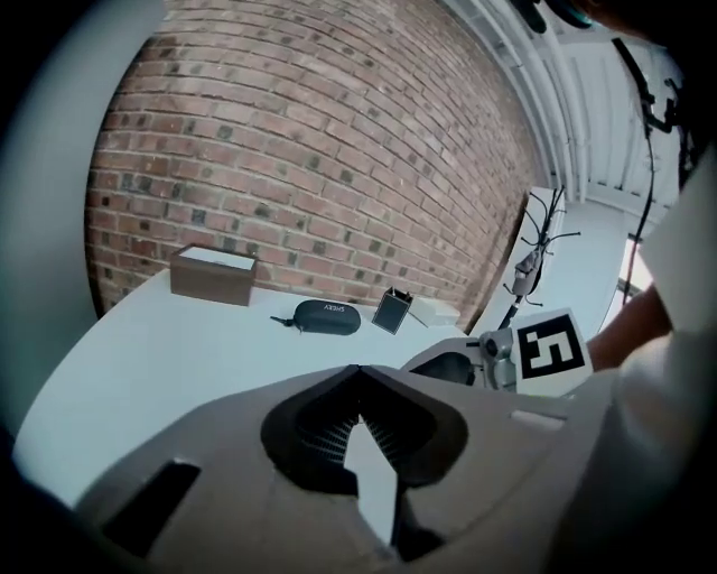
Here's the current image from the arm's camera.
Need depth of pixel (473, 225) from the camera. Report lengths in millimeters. About 788 mm.
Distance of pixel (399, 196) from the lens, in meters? About 0.56 m.
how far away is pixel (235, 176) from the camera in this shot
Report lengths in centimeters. About 34 cm.
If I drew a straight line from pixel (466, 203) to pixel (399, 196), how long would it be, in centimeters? About 42 cm.
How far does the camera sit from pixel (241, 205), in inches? About 15 in.
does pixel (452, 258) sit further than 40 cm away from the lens Yes.
